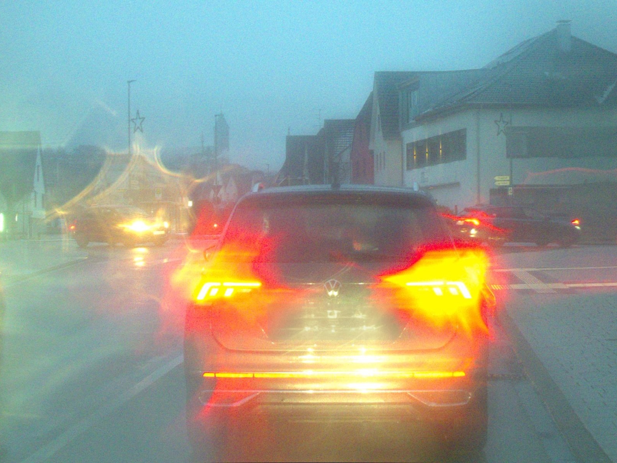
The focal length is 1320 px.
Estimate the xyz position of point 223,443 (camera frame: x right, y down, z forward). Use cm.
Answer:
(-47, 116, 727)

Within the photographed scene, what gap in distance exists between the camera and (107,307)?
1887 cm

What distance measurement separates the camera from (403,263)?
723cm

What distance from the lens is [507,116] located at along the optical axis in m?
72.6

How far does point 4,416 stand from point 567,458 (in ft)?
13.4

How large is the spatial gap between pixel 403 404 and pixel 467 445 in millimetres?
452

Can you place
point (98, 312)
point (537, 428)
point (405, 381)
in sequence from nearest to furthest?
1. point (405, 381)
2. point (537, 428)
3. point (98, 312)

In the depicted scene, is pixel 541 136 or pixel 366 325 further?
pixel 541 136

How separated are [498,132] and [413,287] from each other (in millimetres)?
66354

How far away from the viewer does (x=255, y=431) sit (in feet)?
23.5

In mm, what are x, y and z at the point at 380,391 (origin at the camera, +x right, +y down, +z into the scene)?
(387, 852, 7116)

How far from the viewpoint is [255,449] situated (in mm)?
7205

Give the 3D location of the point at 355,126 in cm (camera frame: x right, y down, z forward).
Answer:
(26, -57, 723)

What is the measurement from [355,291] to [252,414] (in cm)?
87

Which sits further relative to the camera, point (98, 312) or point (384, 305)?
point (98, 312)

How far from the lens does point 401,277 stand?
7.25 m

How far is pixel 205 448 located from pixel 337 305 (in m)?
1.05

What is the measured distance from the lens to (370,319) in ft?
23.7

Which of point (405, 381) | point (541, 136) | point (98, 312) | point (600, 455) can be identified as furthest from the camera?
point (541, 136)

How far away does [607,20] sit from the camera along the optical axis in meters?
26.3

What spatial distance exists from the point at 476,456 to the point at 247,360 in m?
1.49

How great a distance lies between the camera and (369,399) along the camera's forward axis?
710 centimetres

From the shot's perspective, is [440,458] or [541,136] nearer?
[440,458]
